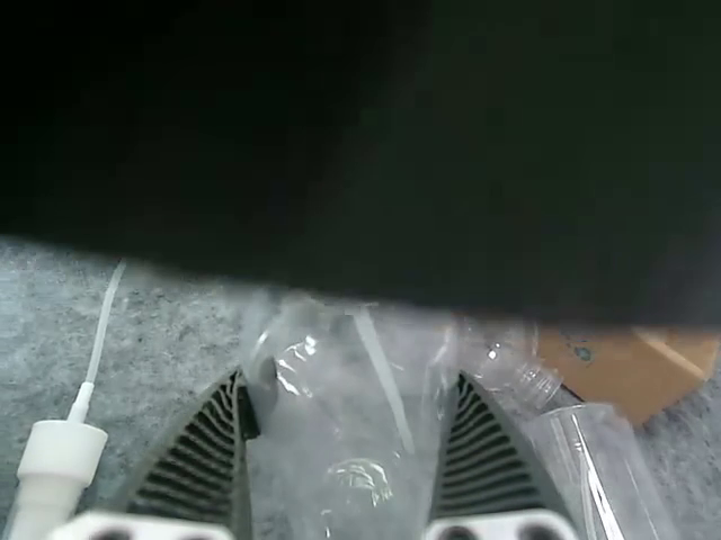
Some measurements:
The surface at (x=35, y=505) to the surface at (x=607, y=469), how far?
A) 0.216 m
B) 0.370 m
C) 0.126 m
A)

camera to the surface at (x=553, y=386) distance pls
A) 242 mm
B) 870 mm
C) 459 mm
A)

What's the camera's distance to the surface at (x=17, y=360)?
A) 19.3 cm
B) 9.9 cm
A)

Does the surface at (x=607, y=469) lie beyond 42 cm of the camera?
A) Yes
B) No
B)

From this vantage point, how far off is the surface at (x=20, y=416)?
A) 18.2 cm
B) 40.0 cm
A)

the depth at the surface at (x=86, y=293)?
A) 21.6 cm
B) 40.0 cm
A)

